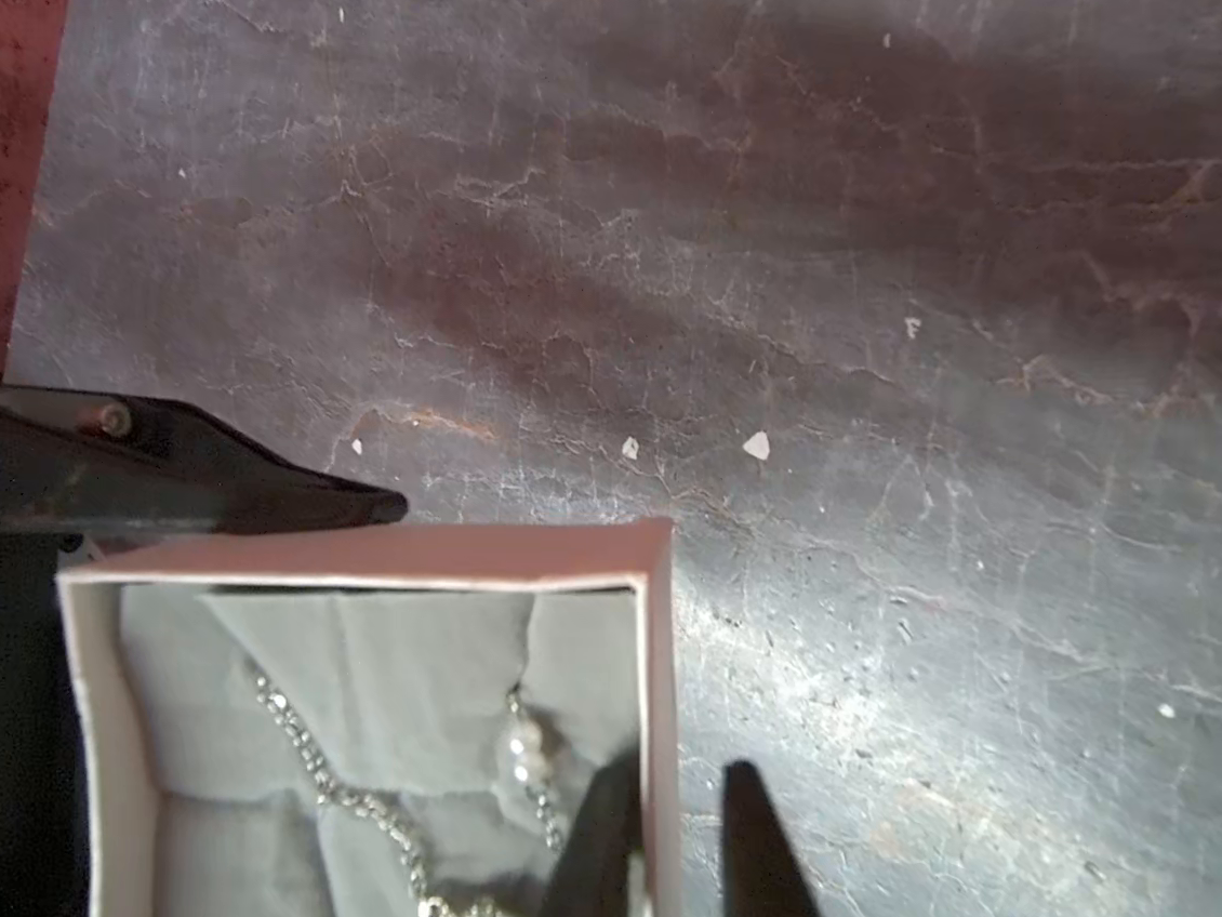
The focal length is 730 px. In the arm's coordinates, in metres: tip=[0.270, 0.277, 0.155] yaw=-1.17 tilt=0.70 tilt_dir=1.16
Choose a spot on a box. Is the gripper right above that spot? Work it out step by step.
Box: pixel (293, 563)
Spot straight below the gripper: (670, 814)
Gap right in the image ≈ -0.043 m
Gap up in the image ≈ 0.030 m
Image right, in the arm's axes = (cos(yaw), sin(yaw)) = (cos(-1.17), sin(-1.17)) = (0.390, -0.921)
Image up, in the arm's axes = (-sin(yaw), cos(yaw)) = (0.921, 0.390)
Move = gap right * image right + gap up * image up = -0.043 * (0.390, -0.921) + 0.030 * (0.921, 0.390) = (0.011, 0.051) m
Goal = tip + move = (0.270, 0.277) + (0.011, 0.051) = (0.281, 0.328) m
Distance to move = sqrt(0.011^2 + 0.051^2) = 0.052 m
Lined up (within 0.02 m)? 0.052 >= 0.02, so no
